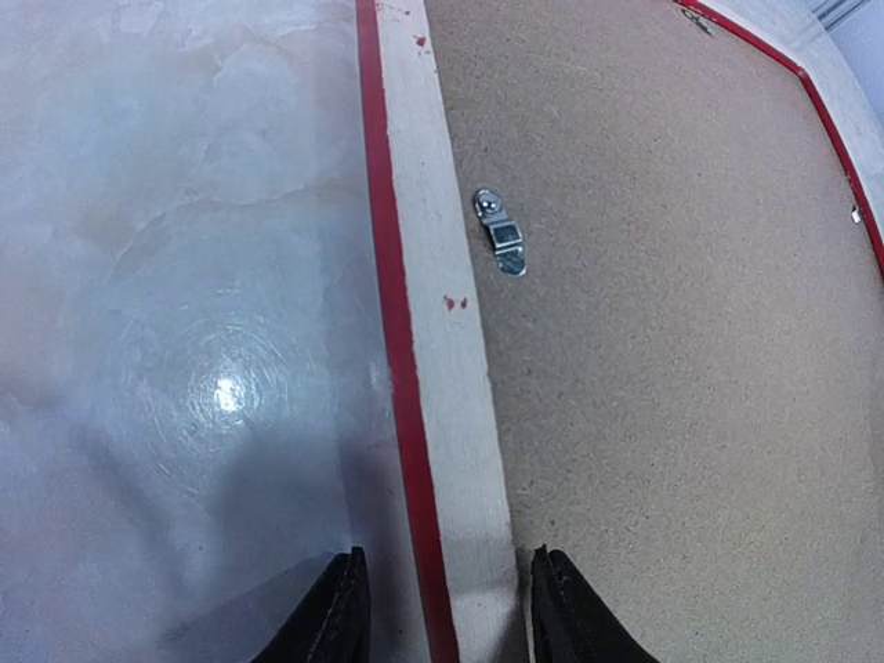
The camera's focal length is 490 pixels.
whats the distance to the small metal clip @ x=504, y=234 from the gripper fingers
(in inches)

3.2

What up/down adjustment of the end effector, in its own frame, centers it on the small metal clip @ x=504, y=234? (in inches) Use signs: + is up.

2.2

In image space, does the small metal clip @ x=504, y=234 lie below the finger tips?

no

